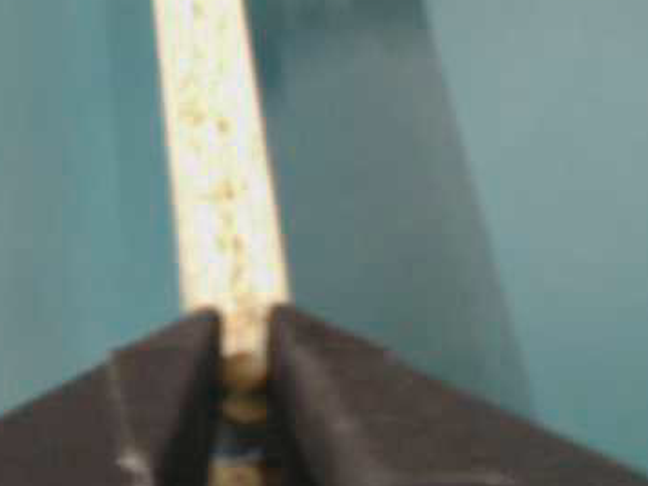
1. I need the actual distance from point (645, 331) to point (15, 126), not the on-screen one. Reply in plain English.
The distance is about 12.8 cm.
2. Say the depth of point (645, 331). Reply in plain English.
It's roughly 20.8 cm from the lens.
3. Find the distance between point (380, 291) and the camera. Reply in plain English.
About 21.7 cm.
